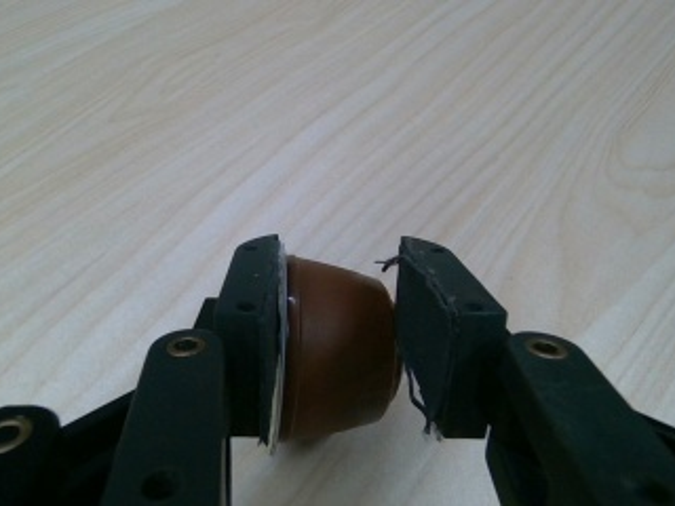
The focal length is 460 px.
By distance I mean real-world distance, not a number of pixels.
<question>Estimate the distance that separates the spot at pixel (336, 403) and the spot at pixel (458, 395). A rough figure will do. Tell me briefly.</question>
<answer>~3 cm</answer>
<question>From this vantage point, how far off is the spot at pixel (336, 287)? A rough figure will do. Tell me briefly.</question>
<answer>10 cm, roughly.</answer>
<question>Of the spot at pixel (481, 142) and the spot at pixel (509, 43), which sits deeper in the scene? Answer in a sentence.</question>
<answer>The spot at pixel (509, 43) sits farther back.</answer>
